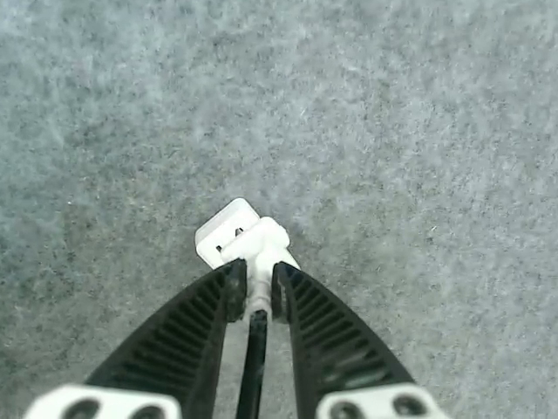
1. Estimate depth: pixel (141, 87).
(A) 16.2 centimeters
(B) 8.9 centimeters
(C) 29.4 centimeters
(A) 16.2 centimeters
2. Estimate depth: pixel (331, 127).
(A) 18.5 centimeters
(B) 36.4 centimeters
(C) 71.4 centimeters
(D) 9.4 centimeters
(A) 18.5 centimeters
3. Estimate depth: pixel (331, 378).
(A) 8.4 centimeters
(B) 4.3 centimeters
(A) 8.4 centimeters
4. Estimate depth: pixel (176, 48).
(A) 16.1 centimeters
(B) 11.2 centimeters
(A) 16.1 centimeters
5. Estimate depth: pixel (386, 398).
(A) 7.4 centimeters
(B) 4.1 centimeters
(A) 7.4 centimeters
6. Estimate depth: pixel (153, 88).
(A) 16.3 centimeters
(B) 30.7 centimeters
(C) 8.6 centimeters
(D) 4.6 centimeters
(A) 16.3 centimeters
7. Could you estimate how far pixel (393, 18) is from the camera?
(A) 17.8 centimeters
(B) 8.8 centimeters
(A) 17.8 centimeters
